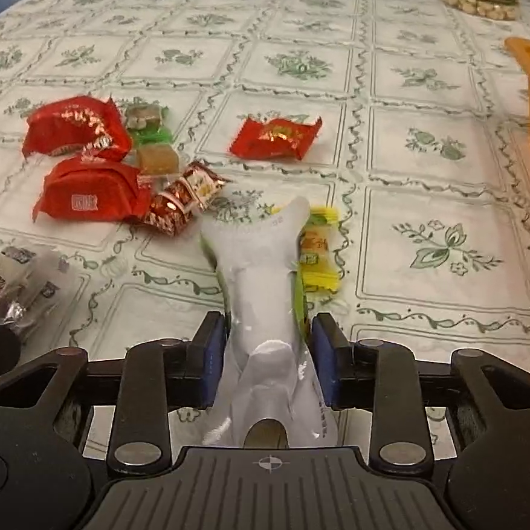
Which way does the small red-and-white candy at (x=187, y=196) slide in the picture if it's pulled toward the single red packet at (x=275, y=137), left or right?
right
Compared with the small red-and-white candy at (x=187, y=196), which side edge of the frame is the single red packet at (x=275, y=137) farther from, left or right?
left
